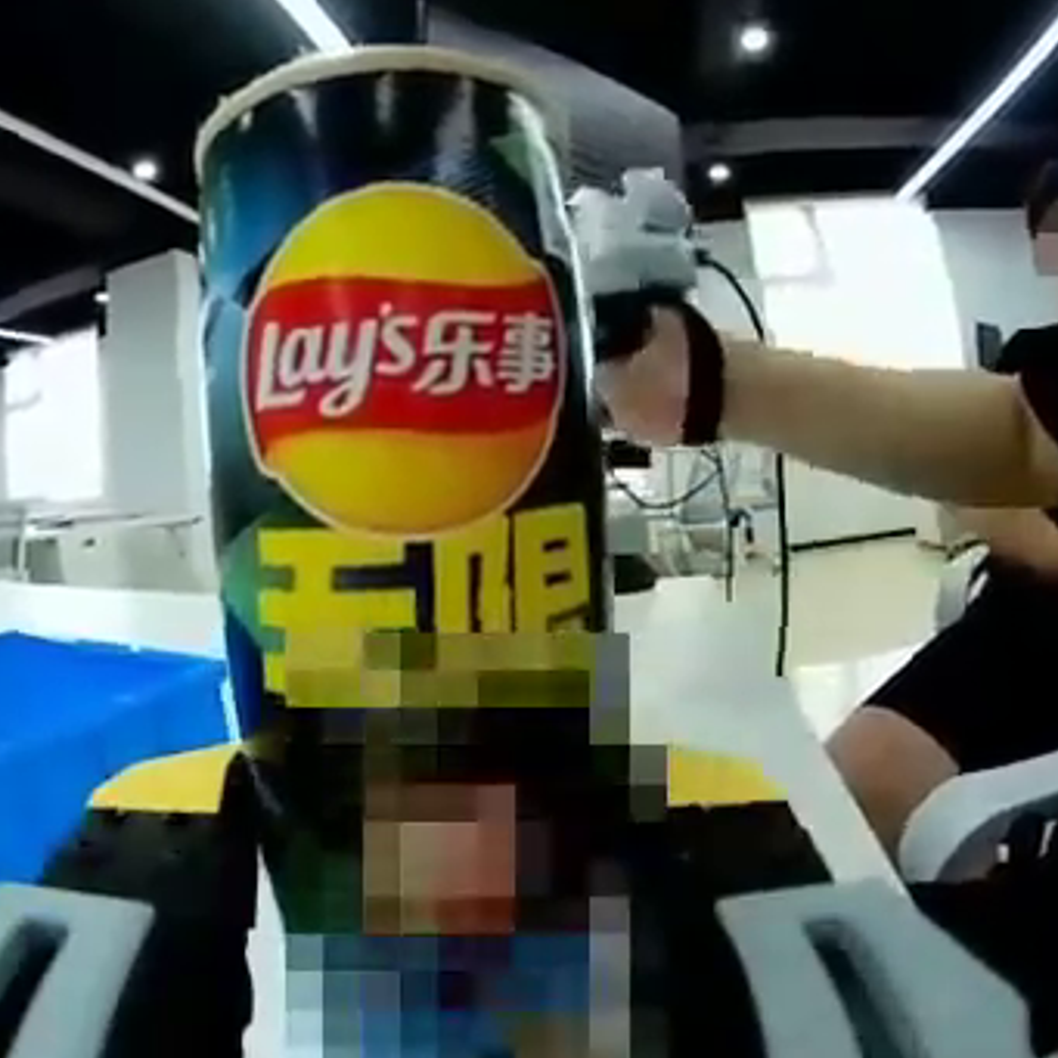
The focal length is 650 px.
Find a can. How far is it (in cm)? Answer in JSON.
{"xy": [404, 442], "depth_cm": 8.1}
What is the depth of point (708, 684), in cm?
35.4
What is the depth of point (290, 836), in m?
0.082
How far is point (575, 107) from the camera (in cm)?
95.1
